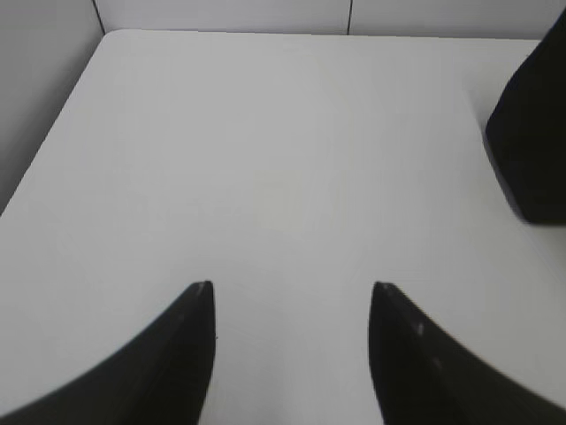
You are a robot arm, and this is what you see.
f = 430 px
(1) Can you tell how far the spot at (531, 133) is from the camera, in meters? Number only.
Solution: 0.410
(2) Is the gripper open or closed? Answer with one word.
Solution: Open
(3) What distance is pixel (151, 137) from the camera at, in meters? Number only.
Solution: 0.480
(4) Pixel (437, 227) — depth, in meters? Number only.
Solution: 0.402
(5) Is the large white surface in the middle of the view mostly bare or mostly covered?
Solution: Mostly bare
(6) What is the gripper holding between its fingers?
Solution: Nothing
